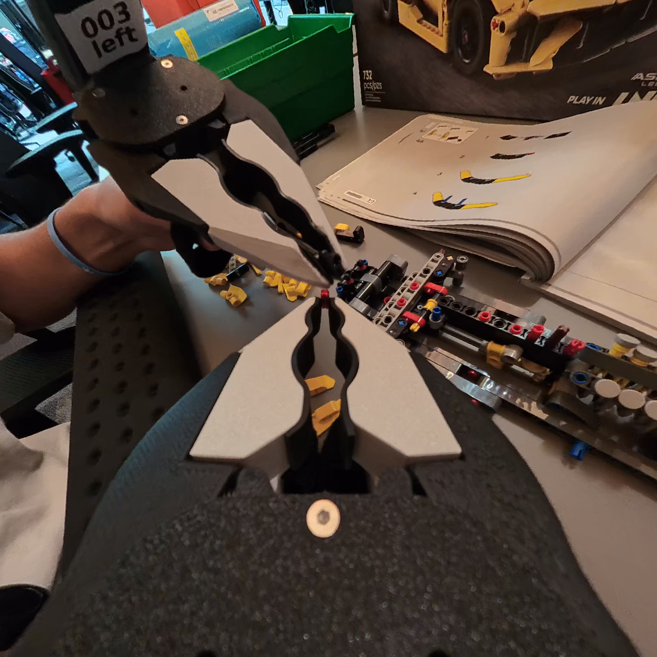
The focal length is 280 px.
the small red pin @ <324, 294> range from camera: 14.1 centimeters
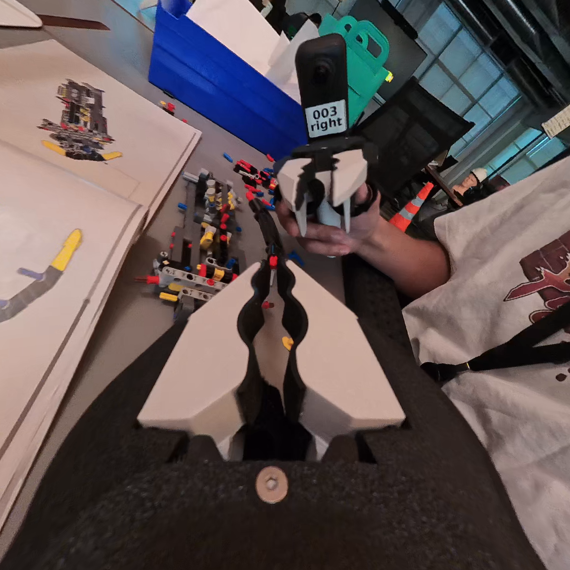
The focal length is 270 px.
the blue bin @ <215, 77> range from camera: 42.8 centimeters
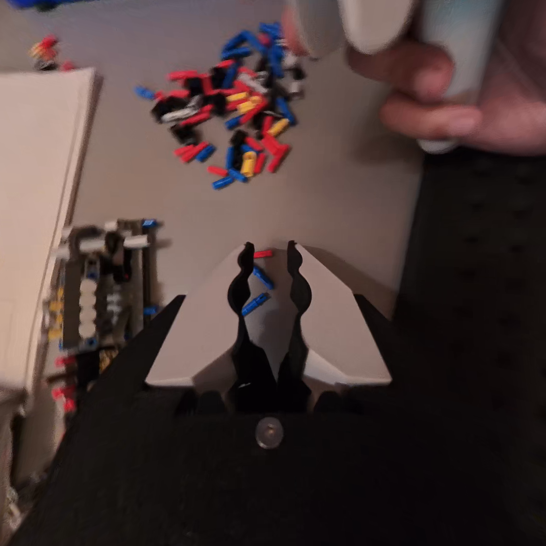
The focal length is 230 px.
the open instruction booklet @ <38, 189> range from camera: 18.8 centimeters
